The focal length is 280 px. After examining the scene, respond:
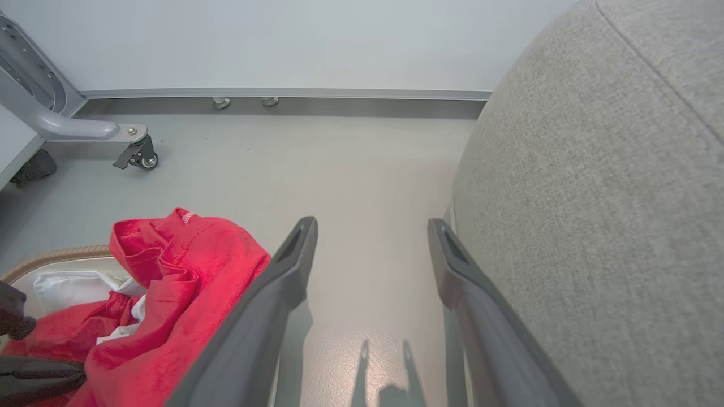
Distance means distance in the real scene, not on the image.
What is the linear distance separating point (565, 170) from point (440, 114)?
0.485 m

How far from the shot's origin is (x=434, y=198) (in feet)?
1.561

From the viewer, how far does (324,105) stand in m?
0.631

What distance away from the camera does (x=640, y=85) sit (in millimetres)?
124

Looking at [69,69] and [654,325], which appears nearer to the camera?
[654,325]

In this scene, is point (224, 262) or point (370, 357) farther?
point (370, 357)

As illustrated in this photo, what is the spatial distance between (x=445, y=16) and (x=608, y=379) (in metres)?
0.478

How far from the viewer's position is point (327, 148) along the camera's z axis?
1.815ft

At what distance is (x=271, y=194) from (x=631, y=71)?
1.548ft

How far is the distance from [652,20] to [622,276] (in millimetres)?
139

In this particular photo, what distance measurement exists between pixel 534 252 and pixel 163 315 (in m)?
0.273

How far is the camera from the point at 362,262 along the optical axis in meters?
0.419

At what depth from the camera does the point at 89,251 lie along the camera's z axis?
0.277 metres

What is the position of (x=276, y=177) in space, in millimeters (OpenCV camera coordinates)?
(-158, -48, 518)

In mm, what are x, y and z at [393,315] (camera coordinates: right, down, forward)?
(44, 153, 375)

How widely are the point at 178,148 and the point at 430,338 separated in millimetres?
594

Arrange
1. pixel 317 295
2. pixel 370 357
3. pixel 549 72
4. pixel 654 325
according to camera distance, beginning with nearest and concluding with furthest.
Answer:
pixel 654 325 → pixel 549 72 → pixel 370 357 → pixel 317 295

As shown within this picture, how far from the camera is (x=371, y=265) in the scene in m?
0.415

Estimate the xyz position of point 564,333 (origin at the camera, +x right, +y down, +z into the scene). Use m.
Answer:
(0.092, 0.059, 0.123)

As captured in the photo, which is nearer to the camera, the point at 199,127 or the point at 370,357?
the point at 370,357

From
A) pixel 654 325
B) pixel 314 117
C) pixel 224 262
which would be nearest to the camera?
pixel 654 325

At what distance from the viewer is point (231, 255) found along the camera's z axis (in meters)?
0.245

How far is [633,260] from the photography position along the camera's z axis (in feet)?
0.339
